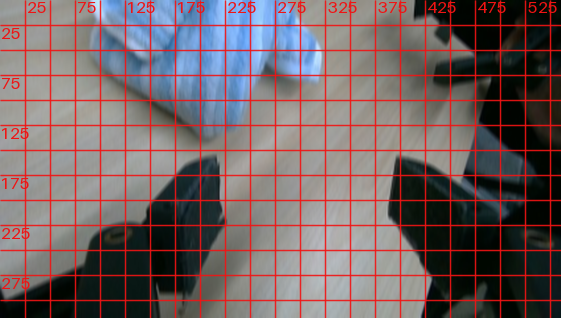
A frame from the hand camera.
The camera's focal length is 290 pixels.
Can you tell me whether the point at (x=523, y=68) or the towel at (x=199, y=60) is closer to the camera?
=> Between the point at (x=523, y=68) and the towel at (x=199, y=60), the lens is nearest to the towel at (x=199, y=60).
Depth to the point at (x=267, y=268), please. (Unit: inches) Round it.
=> In camera coordinates, the point at (x=267, y=268) has a depth of 6 inches.
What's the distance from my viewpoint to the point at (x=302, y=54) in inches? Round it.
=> The depth at the point at (x=302, y=54) is 8 inches.
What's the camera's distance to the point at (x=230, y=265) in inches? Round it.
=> The distance between the lens and the point at (x=230, y=265) is 6 inches.
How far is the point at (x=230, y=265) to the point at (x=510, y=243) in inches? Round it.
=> The segment joining the point at (x=230, y=265) and the point at (x=510, y=243) has a length of 5 inches.
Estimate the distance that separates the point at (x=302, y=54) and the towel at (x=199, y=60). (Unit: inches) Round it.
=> Going straight from the point at (x=302, y=54) to the towel at (x=199, y=60) covers 3 inches.
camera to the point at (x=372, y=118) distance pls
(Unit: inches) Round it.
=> From the viewpoint of this photo, the point at (x=372, y=118) is 9 inches away.
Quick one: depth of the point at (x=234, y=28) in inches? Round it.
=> The estimated depth of the point at (x=234, y=28) from the camera is 6 inches.
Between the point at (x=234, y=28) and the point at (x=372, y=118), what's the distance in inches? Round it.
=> Straight-line distance, the point at (x=234, y=28) to the point at (x=372, y=118): 6 inches.
